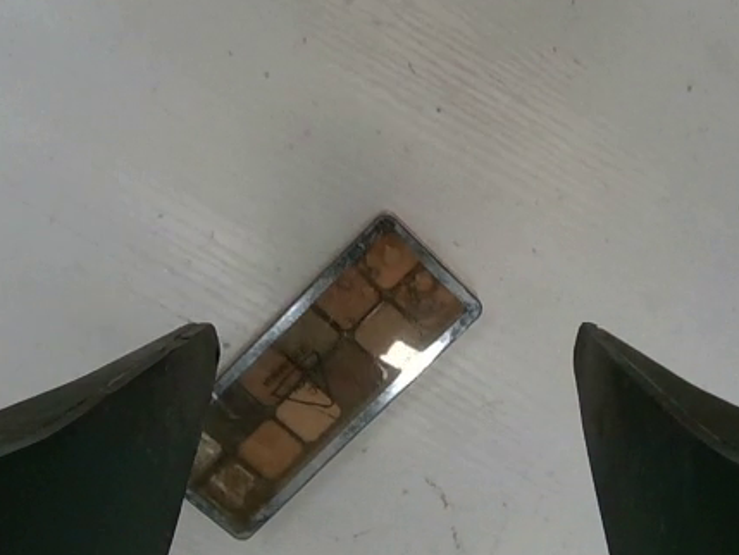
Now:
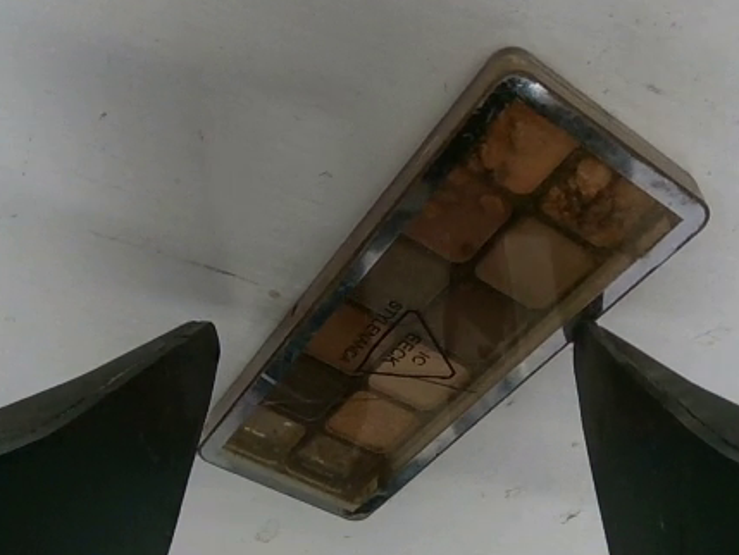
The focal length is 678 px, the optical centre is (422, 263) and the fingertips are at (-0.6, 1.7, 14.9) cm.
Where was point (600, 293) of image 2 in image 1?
[422, 357]
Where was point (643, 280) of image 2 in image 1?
[445, 349]
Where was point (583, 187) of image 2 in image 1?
[418, 288]
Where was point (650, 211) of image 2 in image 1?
[452, 307]
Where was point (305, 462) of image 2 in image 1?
[212, 489]
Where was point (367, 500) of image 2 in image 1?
[252, 522]
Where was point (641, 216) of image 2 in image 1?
[447, 309]
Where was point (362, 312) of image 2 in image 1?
[280, 355]
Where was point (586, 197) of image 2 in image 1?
[419, 294]
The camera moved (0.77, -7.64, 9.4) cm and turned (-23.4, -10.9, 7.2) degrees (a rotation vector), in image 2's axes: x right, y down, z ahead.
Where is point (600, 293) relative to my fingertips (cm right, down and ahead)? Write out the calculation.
Match in image 1: (422, 357)
Lens distortion: small
Without the rotation = (422, 357) rotated by (23.4, 10.9, -7.2) degrees = (550, 64)
Parallax in y = 64 − 293 = -229 px
Pixels from centre = 64 − 263 = -199 px
Depth = (focal length × move down − pixels from centre × move ahead) ÷ parallax = (678 × (-7.64) − (-199) × 9.4) ÷ (-229) = (-5179.92 − (-1870.6)) ÷ (-229) = -3309.32 ÷ (-229) = 14.5 cm
Right of the camera = (x − centre x) × depth ÷ focal length = (600 − 422) × 14.5 ÷ 678 = 3.8 cm
Down from the camera = (y − centre y) × depth ÷ focal length = (293 − 263) × 14.5 ÷ 678 = 0.6 cm
From the fingertips = (right, down, depth) − fingertips = (3.8, 0.6, 14.5) − (-0.6, 1.7, 14.9) = (4.4, -1.1, -0.4) cm
If I closed now, would that point be between the fingertips? maybe
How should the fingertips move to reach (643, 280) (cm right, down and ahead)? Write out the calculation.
Match in image 1: (445, 349)
Lens distortion: small
Without the rotation = (445, 349) rotated by (23.4, 10.9, -7.2) degrees = (574, 52)
Parallax in y = 52 − 280 = -228 px
Pixels from centre = 52 − 263 = -211 px
Depth = (focal length × move down − pixels from centre × move ahead) ÷ parallax = (678 × (-7.64) − (-211) × 9.4) ÷ (-228) = (-5179.92 − (-1983.4)) ÷ (-228) = -3196.52 ÷ (-228) = 14.0 cm
Right of the camera = (x − centre x) × depth ÷ focal length = (643 − 422) × 14.0 ÷ 678 = 4.6 cm
Down from the camera = (y − centre y) × depth ÷ focal length = (280 − 263) × 14.0 ÷ 678 = 0.4 cm
From the fingertips = (right, down, depth) − fingertips = (4.6, 0.4, 14.0) − (-0.6, 1.7, 14.9) = (5.2, -1.3, -0.9) cm
If I closed now, would that point be between the fingertips? no
